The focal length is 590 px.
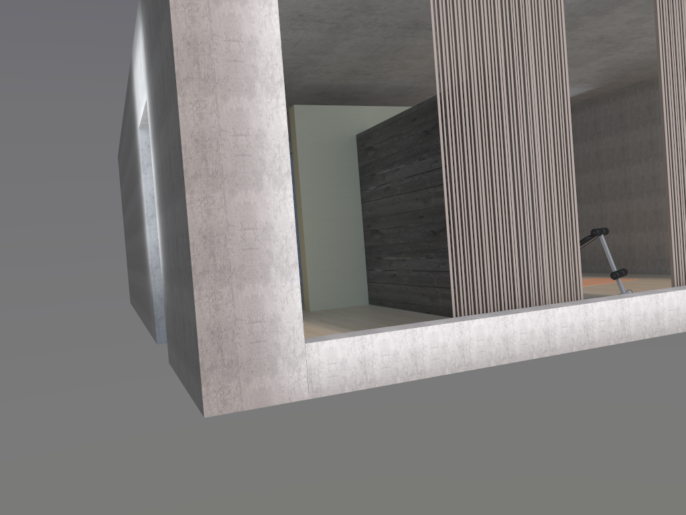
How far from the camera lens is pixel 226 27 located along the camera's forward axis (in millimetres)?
3139

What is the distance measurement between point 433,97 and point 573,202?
79.7 inches

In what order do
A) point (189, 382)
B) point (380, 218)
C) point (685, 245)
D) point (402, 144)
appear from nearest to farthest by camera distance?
point (189, 382) → point (685, 245) → point (402, 144) → point (380, 218)

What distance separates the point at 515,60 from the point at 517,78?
12 centimetres

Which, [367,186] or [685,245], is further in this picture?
[367,186]

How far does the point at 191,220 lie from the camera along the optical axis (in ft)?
10.1

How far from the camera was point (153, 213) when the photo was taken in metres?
5.80

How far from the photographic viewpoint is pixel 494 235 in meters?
4.08

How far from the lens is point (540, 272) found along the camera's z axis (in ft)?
13.7

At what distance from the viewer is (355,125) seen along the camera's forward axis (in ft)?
24.6

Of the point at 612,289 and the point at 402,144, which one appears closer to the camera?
the point at 402,144

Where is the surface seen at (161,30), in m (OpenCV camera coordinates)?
(-1.06, -1.32, 3.46)

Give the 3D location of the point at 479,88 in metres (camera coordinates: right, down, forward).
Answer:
(0.92, -1.13, 3.99)

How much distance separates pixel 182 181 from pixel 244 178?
32cm

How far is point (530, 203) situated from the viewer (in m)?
4.14

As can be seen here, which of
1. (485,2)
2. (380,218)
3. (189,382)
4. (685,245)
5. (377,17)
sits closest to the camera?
(189,382)

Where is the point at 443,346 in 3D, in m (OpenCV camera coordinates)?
(0.61, 0.54, 3.63)

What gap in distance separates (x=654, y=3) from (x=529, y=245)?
7.48ft

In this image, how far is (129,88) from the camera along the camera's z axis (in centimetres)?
654

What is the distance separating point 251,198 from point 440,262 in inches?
121

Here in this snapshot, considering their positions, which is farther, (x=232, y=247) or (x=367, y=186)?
(x=367, y=186)

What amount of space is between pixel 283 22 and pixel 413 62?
1975mm

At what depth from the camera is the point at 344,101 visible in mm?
8290
